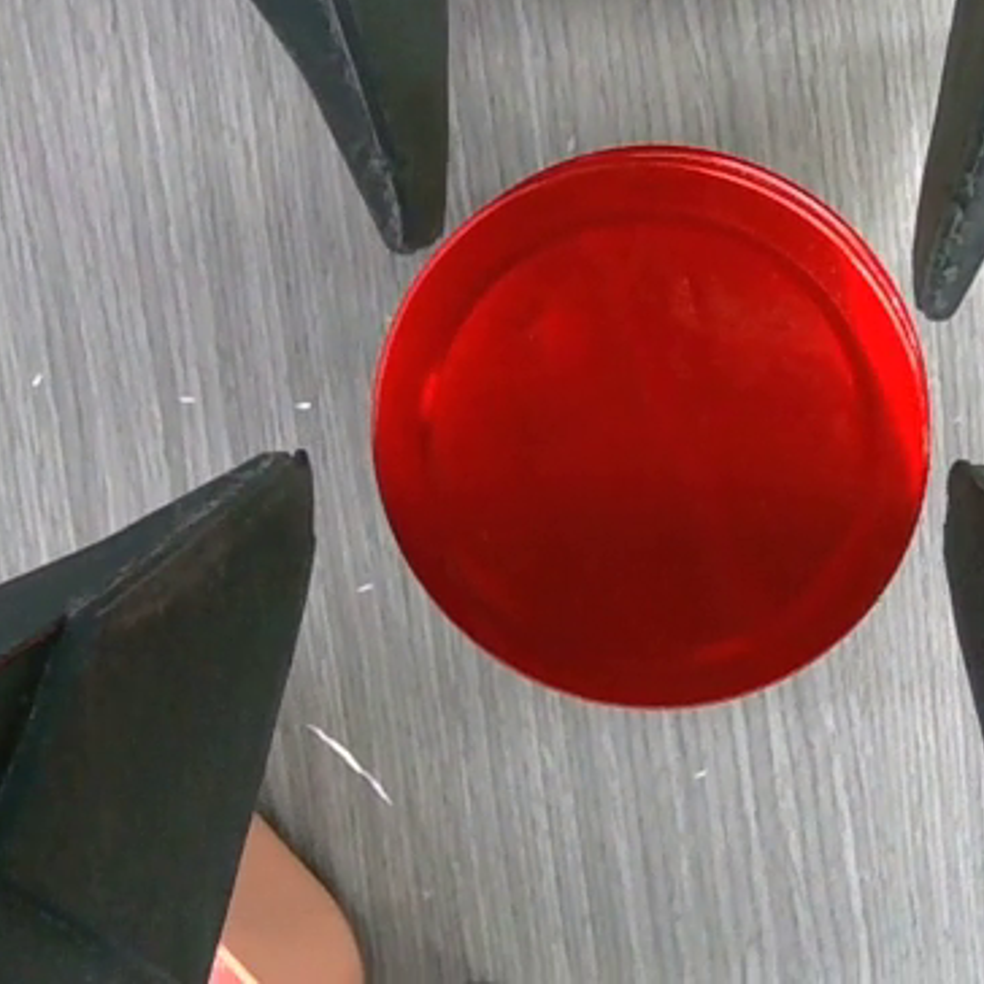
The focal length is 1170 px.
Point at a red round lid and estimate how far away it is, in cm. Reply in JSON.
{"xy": [658, 455], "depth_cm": 12.9}
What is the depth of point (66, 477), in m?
0.267
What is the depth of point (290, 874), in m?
0.257
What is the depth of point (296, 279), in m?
0.255
